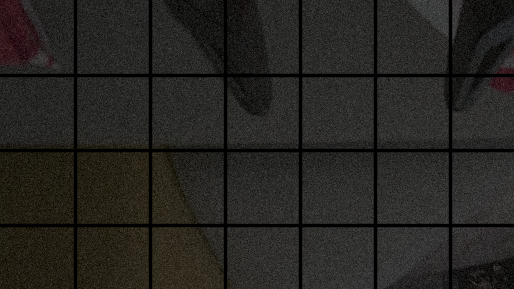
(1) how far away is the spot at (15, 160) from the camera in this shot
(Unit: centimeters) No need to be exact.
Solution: About 57 cm.
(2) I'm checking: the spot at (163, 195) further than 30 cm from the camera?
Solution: Yes.
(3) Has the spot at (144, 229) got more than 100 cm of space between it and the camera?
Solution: No.
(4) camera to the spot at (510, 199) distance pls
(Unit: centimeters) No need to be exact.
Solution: About 177 cm.
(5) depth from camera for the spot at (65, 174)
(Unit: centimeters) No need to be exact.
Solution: About 57 cm.
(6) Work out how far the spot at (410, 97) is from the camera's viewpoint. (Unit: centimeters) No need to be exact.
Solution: About 38 cm.
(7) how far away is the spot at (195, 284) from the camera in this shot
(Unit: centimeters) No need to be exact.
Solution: About 91 cm.
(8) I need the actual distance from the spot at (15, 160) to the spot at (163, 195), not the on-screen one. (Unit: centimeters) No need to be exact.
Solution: About 18 cm.
